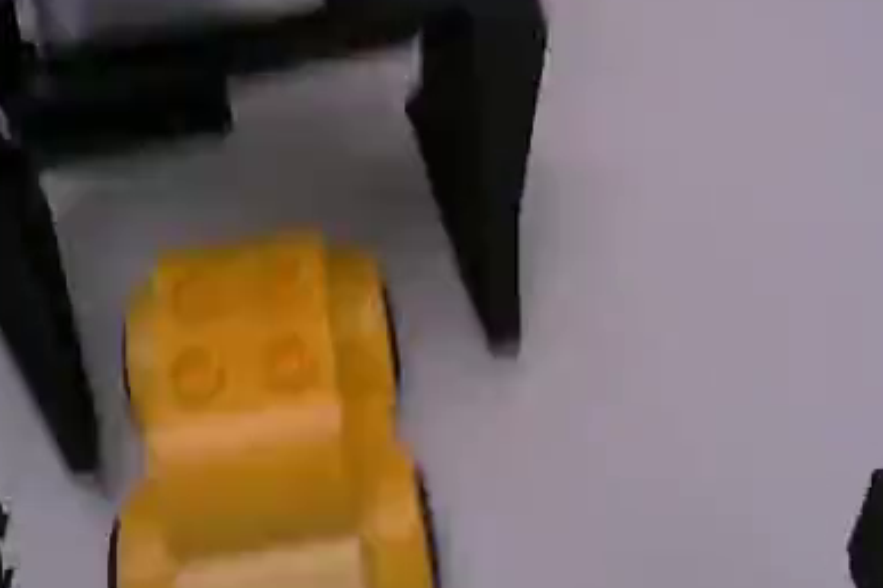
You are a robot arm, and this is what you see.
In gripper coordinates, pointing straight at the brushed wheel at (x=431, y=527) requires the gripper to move down.
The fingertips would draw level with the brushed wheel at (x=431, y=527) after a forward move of 6.5 cm.
